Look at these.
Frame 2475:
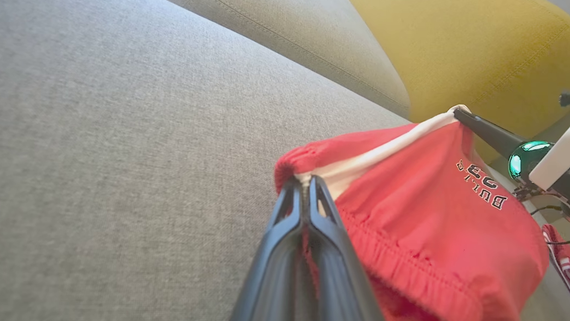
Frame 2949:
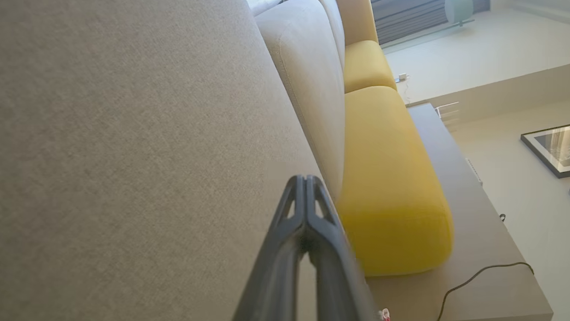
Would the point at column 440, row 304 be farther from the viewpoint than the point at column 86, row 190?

Yes

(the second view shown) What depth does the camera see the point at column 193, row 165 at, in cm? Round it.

20 cm.

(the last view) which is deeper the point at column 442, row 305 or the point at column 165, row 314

It's the point at column 442, row 305.

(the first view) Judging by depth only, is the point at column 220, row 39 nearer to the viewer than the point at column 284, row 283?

No

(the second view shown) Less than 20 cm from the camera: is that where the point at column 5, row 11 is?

Yes

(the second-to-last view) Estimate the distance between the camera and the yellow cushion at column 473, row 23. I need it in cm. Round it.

Around 57 cm.

